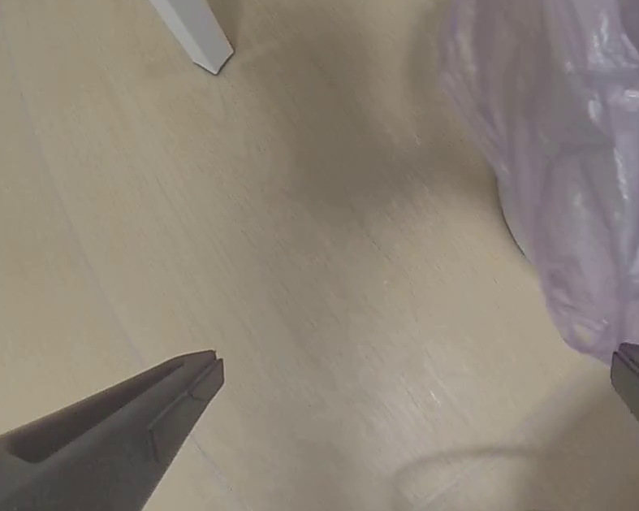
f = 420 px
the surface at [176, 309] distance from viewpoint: 31 cm
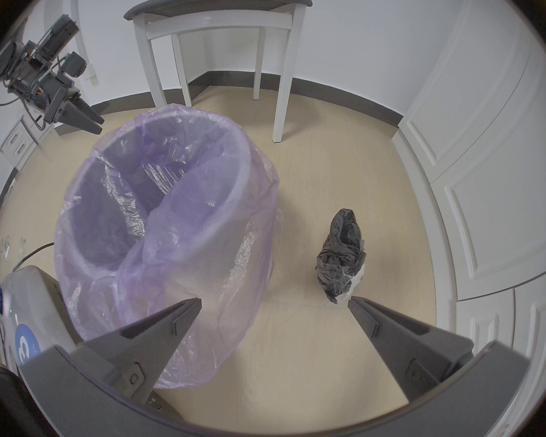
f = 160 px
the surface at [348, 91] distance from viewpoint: 68 cm
